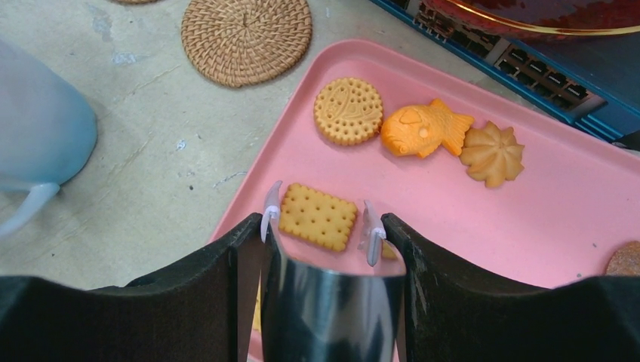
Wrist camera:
Does the flower cookie at (x=493, y=154) surpass 20 millimeters in width?
Answer: Yes.
will need to grip the round cookie at (x=348, y=111), how wide is it
Answer in millimeters. Number only.
Answer: 47
Give the 3D distance separating the white mug at (x=38, y=128) and the fish pastry at (x=423, y=130). Answer in millimeters. Number only.
Answer: 226
Length of the straight line joining the rectangular cracker at (x=318, y=216) and the flower cookie at (x=493, y=154) in millimeters? Number only.
Answer: 120
